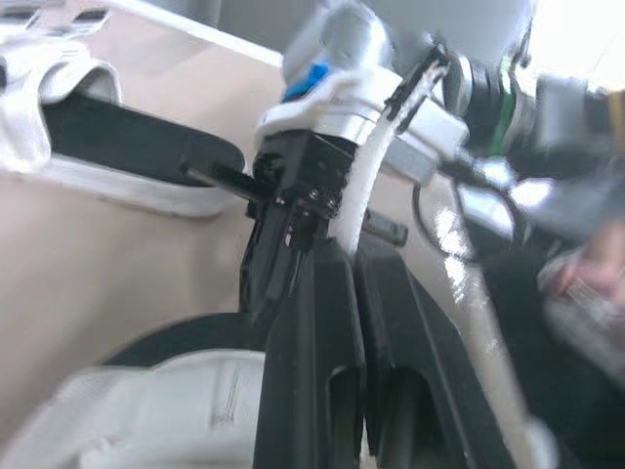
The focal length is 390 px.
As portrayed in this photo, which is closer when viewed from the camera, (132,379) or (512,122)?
(132,379)

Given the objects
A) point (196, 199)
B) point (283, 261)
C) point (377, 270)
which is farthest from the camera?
point (196, 199)

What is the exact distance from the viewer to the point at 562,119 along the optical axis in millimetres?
285

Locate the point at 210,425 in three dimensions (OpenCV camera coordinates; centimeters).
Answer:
(-3.0, 5.5, 11.1)

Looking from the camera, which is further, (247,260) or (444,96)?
(444,96)

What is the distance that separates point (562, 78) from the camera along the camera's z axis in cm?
28.9

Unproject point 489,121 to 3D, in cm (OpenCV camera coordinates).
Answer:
(12.5, -8.1, 27.5)

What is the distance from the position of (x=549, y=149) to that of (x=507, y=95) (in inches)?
2.22

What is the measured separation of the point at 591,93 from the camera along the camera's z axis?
285 millimetres

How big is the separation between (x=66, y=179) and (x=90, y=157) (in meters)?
0.019

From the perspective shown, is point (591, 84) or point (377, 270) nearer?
point (377, 270)

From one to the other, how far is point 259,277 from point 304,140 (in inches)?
2.51

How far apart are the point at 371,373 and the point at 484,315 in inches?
10.18

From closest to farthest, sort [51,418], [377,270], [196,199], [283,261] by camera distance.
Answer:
[377,270] < [51,418] < [283,261] < [196,199]

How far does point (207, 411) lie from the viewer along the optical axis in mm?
114

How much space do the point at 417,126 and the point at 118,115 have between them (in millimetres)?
220

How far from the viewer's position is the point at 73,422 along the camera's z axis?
117 mm

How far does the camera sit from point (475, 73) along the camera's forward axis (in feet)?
0.860

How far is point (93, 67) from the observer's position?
0.254 meters

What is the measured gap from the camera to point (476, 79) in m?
0.261

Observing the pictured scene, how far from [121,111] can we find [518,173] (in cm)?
31.1

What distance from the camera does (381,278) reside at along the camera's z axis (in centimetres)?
7.0

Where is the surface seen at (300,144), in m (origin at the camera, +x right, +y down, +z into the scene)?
(-0.007, -0.040, 0.172)
